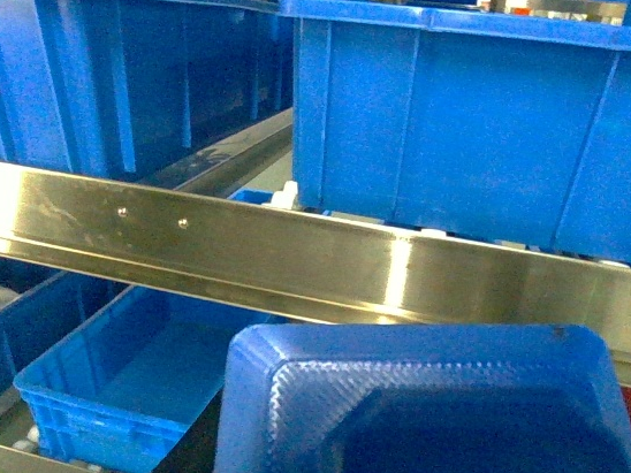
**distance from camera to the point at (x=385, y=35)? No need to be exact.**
34cm

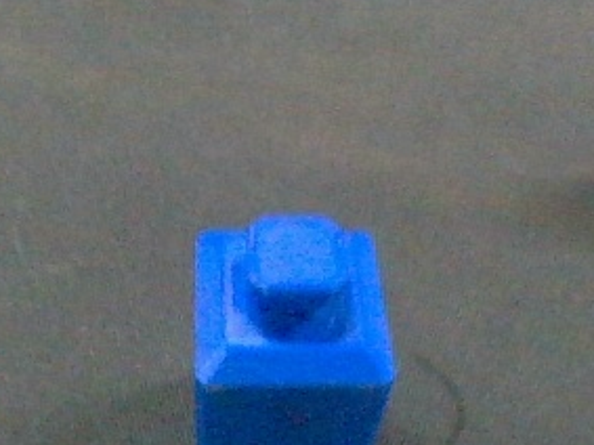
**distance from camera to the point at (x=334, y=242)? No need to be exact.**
19cm

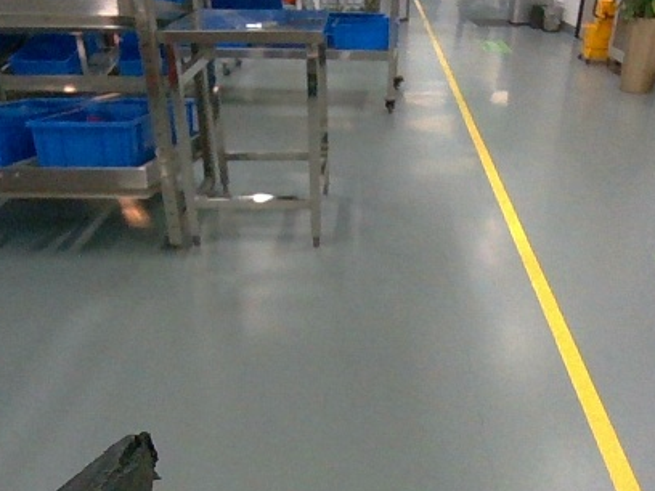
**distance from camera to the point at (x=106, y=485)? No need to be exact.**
8cm

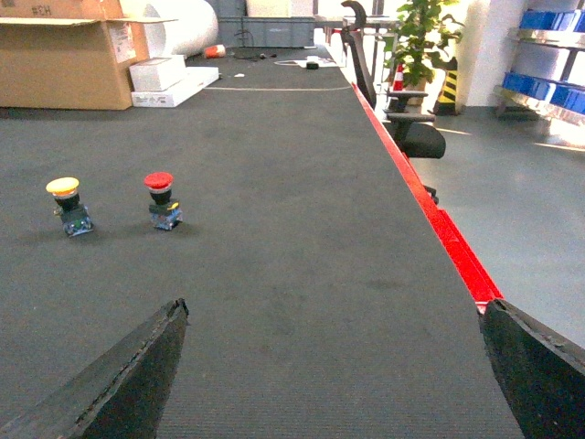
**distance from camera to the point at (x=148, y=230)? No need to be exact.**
55cm

